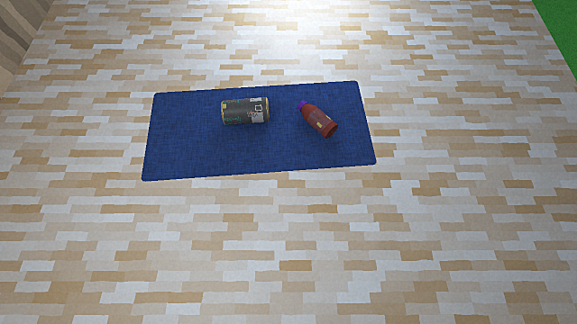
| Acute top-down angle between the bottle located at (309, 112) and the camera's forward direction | 43 degrees |
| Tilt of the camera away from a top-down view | 25 degrees |
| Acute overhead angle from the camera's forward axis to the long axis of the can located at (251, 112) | 84 degrees |
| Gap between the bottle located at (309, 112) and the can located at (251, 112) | 8 centimeters |
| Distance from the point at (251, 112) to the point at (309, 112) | 15 centimeters |
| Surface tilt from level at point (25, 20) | 90 degrees |
